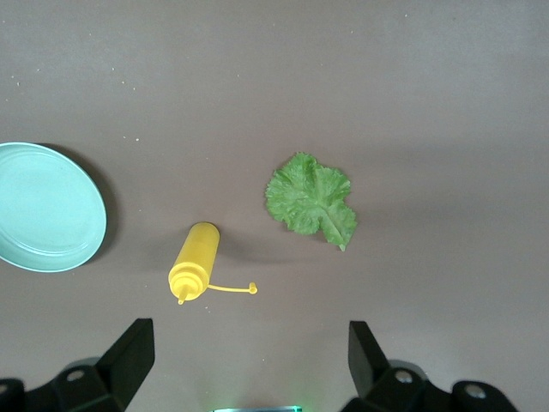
[request] Toward which side of the picture must the yellow bottle be pushed to come into line with the gripper?
[reply] right
[request] To move away from the leaf, should the gripper go up or down in the image?
[reply] down
[request] Along the horizontal axis, is the end effector left of the leaf?
[reply] yep
[request] Advancing 700mm: do the gripper fingertips pass the leaf?
[reply] yep
